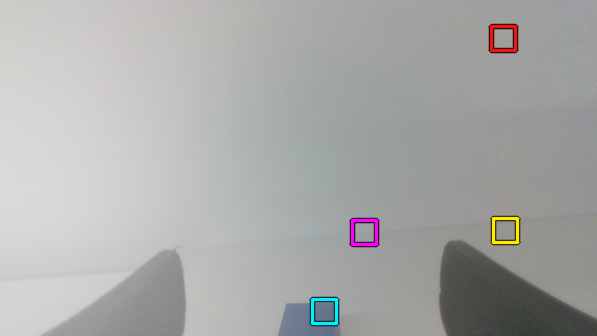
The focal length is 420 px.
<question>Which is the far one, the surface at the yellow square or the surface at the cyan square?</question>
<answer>surface at the yellow square</answer>
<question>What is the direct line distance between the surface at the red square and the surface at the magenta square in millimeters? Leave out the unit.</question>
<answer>333</answer>
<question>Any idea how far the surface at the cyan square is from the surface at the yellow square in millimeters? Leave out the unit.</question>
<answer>361</answer>
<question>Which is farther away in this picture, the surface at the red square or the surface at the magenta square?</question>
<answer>surface at the magenta square</answer>
